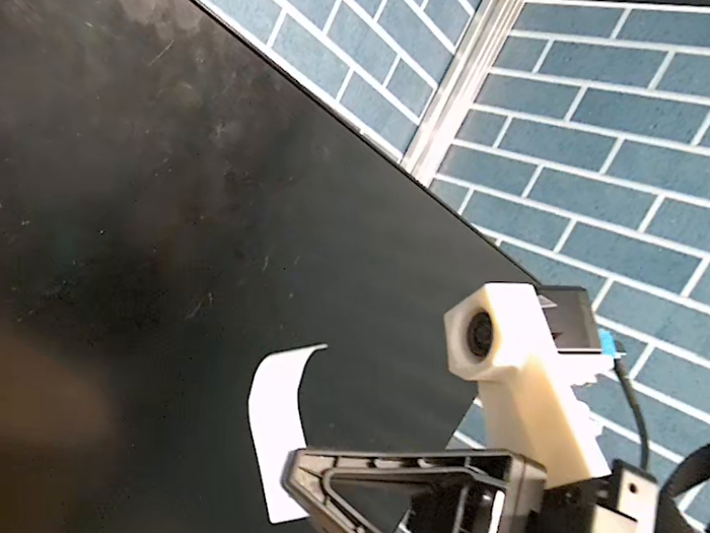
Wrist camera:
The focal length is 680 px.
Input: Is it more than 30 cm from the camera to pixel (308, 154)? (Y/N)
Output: Y
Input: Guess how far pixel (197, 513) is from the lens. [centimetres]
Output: I'd say 38.2 cm.
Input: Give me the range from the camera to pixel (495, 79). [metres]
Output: About 0.920 m from the camera.
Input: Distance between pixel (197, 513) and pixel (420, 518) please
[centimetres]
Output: My estimate is 17.3 cm.
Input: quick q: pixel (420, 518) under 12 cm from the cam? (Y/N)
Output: N
